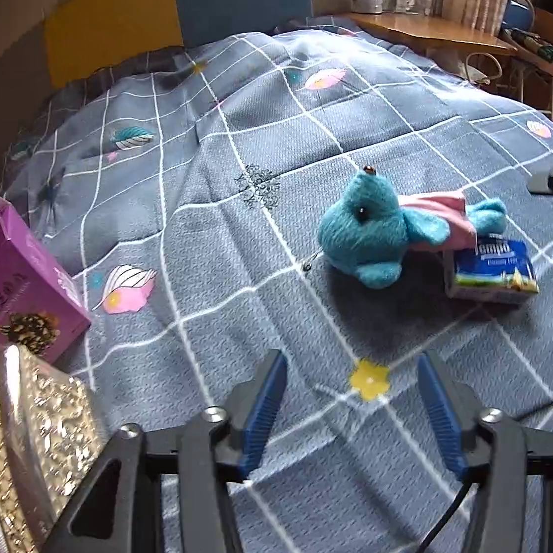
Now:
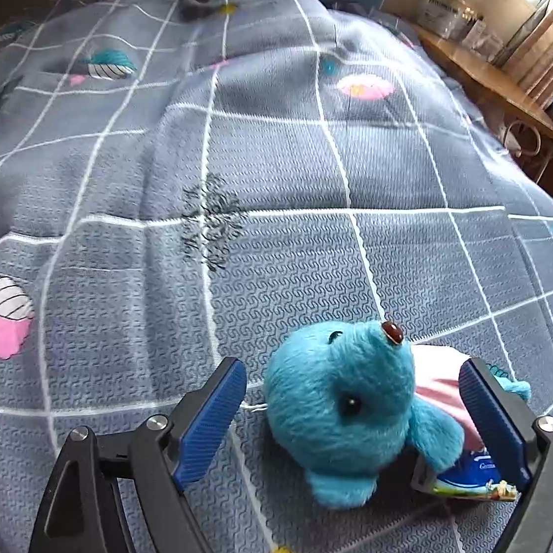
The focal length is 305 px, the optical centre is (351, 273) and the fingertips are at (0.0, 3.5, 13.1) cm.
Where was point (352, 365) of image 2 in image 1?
[354, 192]
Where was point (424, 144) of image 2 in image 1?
[380, 98]
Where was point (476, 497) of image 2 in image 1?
[498, 289]
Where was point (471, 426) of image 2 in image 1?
[455, 221]
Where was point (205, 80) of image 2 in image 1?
[215, 117]
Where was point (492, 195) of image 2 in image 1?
[447, 111]
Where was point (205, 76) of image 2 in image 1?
[213, 115]
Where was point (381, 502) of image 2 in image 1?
[428, 311]
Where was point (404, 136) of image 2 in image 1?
[365, 99]
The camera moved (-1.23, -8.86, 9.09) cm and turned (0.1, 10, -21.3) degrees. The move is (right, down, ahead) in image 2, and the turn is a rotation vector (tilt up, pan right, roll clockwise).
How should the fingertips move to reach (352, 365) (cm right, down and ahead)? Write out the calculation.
In image 1: (354, 192)
Lens distortion: small
With the camera's turn undone = (354, 192) rotated by (-0.1, -10, 21.3) degrees = (331, 189)
Disparity in y = 189 - 365 = -176 px
Pixels from centre = 189 - 273 = -84 px
Depth = (focal length * move down - pixels from centre * move ahead) / disparity = (305 * (-8.86) - (-84) * 9.09) / (-176) = (-2702.3 - (-763.56)) / (-176) = -1938.74 / (-176) = 11.0 cm
Right of the camera = (x - centre x) * depth / focal length = (352 - 351) * 11.0 / 305 = 0.0 cm
Down from the camera = (y - centre y) * depth / focal length = (365 - 273) * 11.0 / 305 = 3.3 cm
From the fingertips = (right, down, depth) - fingertips = (0.0, 3.3, 11.0) - (0.0, 3.5, 13.1) = (0.0, -0.2, -2.1) cm
Is that point where the fingertips would close? yes
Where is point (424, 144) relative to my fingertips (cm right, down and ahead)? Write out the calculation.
In image 1: (380, 98)
Lens distortion: too large to triangulate
Depth by eye: about 29.1 cm
Right of the camera: about 7.6 cm
Down from the camera: about -13.5 cm
From the fingertips = (right, down, depth) - fingertips = (7.6, -13.5, 29.1) - (0.0, 3.5, 13.1) = (7.6, -17.0, 16.0) cm
Is that point where the fingertips would close? no
